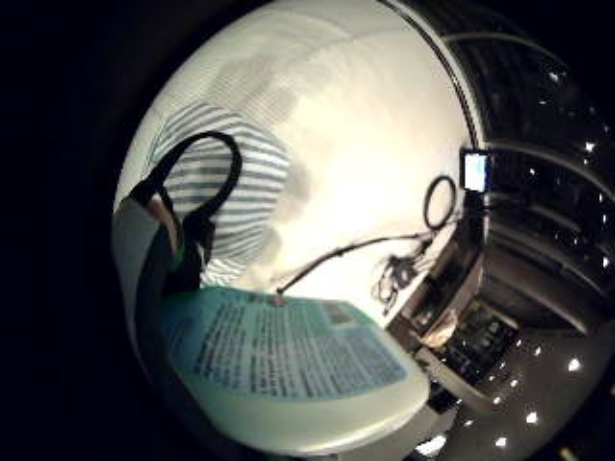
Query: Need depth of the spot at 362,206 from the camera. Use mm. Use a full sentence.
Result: From where the picture was taken, the spot at 362,206 is about 282 mm away.
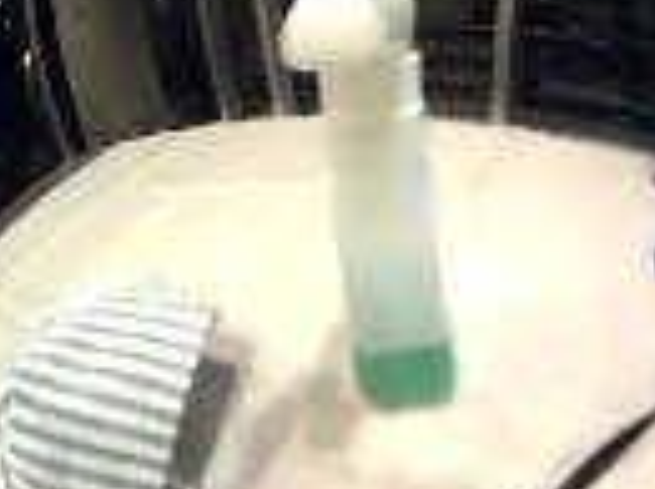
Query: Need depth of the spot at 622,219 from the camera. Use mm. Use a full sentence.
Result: From where the picture was taken, the spot at 622,219 is about 301 mm away.
